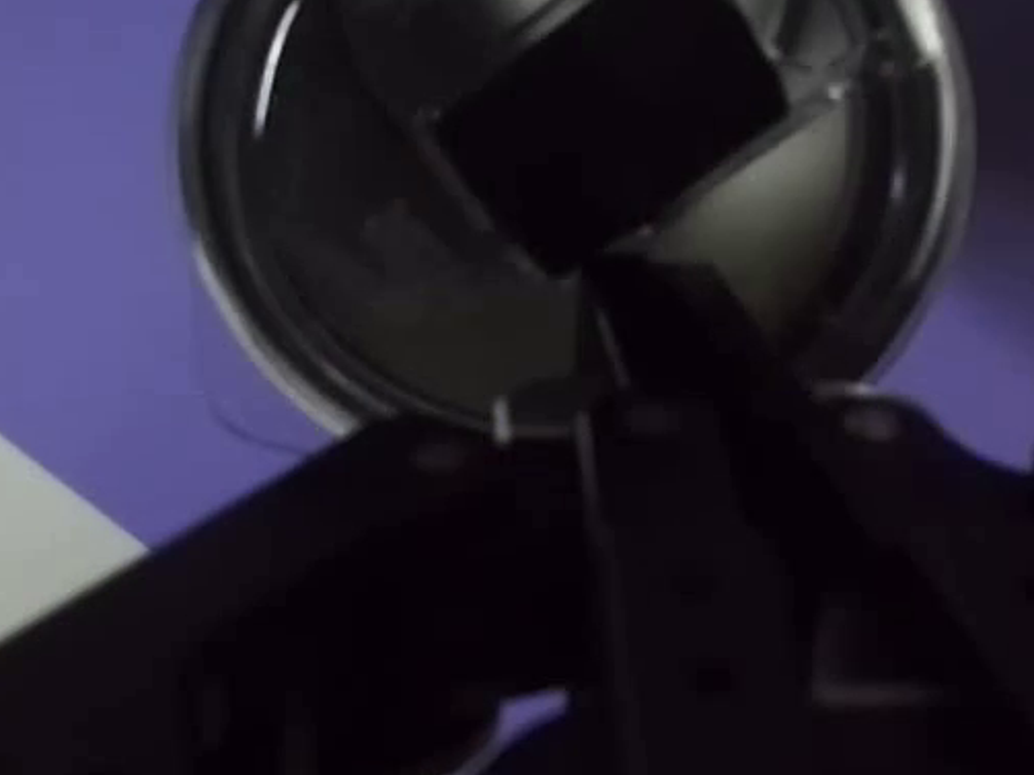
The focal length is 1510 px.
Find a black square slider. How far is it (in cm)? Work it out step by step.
Location: (613, 107)
Opposite edges: (491, 214), (742, 15)
Size in the image = sqrt((742 - 491)^2 + (214 - 15)^2) = 320 px
True size: about 3.6 cm
Depth = focal length * true size / size in the image = 1510 * 3.6 / 320 = 17.0 cm
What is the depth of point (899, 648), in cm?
10.3
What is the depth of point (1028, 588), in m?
0.097
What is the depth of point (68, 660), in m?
0.095
